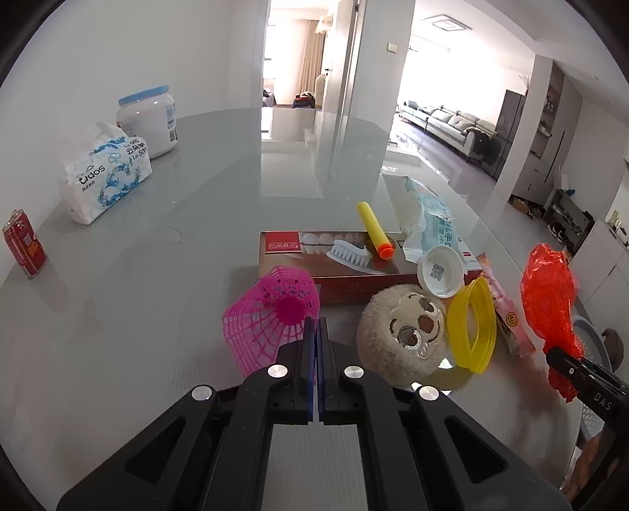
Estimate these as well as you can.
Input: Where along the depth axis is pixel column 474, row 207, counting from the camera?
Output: Pixel column 474, row 207 sits about 85.0 inches away.
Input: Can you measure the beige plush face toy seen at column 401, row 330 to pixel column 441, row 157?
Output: It's about 163.7 inches.
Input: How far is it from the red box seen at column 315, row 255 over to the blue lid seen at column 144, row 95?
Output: Best guess: 19.6 inches.
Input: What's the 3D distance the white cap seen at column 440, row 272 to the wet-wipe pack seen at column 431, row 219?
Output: It comes to 1.7 inches.
